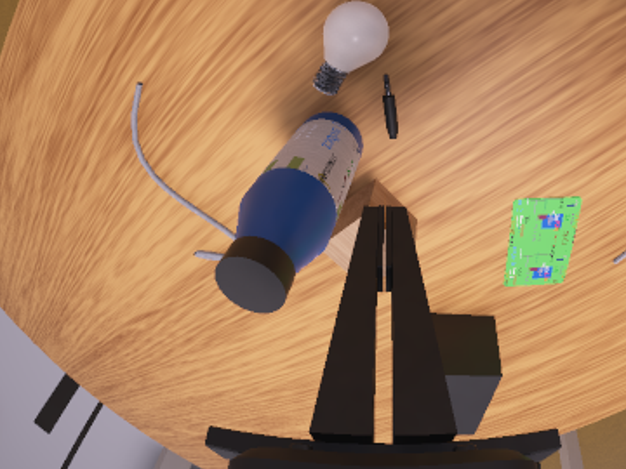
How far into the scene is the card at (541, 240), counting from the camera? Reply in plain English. About 254 mm.
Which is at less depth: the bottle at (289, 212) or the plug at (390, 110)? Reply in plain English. Looks like the bottle.
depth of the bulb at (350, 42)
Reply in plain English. I'd estimate 178 mm.
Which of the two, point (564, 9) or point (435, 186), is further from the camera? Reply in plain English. The more distant is point (435, 186).
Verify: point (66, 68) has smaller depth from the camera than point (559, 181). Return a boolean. False
